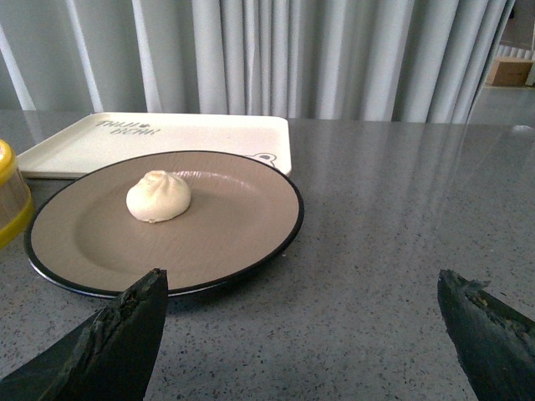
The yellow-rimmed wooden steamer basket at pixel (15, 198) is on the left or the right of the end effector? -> left
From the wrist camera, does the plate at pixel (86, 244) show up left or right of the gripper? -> left
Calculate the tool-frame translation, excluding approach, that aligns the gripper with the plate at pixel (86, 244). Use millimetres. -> left: 153 millimetres and down: 89 millimetres
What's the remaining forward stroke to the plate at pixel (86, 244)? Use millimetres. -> about 136 millimetres
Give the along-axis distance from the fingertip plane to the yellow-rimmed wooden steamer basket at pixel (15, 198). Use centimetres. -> about 20.6 centimetres
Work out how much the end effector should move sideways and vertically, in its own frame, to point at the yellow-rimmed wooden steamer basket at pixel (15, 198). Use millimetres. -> left: 256 millimetres and down: 87 millimetres
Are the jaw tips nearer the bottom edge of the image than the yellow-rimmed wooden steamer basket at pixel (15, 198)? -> yes
